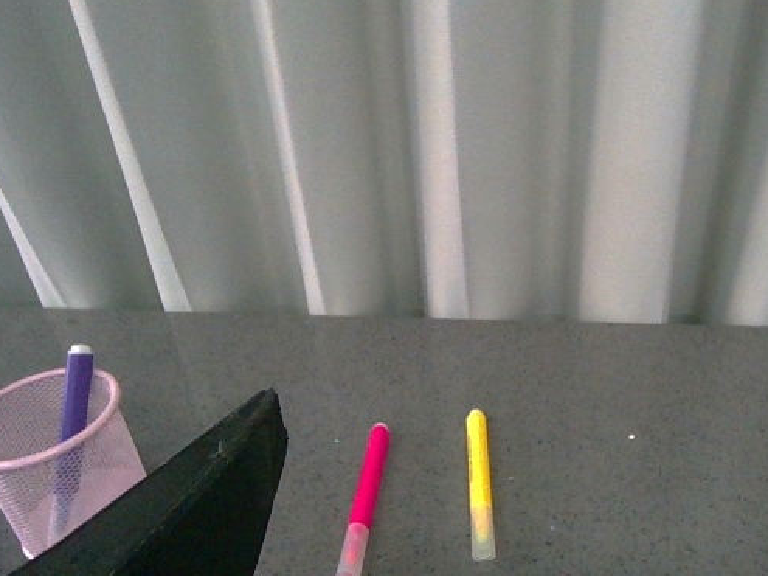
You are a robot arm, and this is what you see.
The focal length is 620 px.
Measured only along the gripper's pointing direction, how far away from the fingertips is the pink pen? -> 20.5 cm.
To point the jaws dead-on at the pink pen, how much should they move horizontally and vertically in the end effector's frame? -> Left by 8.8 cm; down by 28.6 cm.
